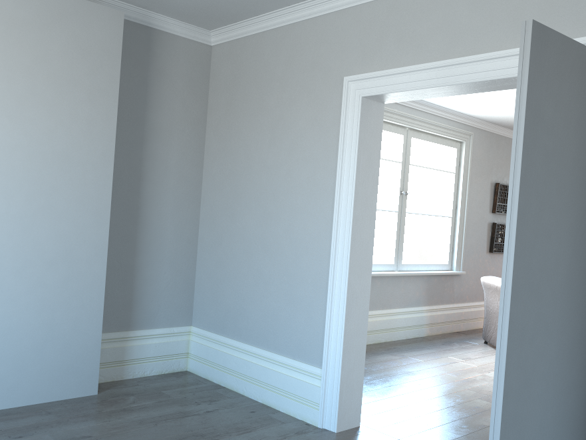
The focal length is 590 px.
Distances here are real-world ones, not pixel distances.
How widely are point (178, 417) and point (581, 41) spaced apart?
3041 mm

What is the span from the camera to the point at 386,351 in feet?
20.0

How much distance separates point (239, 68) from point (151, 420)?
2608mm

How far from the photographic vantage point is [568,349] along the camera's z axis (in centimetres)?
238

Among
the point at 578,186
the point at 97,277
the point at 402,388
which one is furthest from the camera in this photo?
the point at 402,388

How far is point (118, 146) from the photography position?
14.2ft

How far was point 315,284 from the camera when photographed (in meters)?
3.83

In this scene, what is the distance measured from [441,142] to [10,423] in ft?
18.3

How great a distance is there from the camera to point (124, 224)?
4387mm

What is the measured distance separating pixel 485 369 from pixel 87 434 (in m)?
3.75

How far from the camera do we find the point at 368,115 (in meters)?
3.67

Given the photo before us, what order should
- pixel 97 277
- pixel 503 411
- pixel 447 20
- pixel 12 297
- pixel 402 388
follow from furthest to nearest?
pixel 402 388 > pixel 97 277 > pixel 12 297 > pixel 447 20 > pixel 503 411

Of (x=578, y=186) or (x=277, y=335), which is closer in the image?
(x=578, y=186)

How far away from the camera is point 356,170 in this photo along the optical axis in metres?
3.62

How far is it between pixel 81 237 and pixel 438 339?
4.56 m

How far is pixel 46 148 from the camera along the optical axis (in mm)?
3696

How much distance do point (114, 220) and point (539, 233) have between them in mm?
3081

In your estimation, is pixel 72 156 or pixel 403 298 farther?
pixel 403 298

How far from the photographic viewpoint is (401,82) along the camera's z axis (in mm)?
3391

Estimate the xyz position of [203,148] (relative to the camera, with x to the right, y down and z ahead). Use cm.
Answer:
(-73, -59, 482)

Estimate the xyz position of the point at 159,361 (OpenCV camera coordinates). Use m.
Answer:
(-1.05, 1.10, 4.61)

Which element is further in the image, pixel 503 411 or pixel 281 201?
pixel 281 201

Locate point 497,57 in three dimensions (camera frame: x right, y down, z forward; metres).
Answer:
(1.02, -0.81, 2.94)
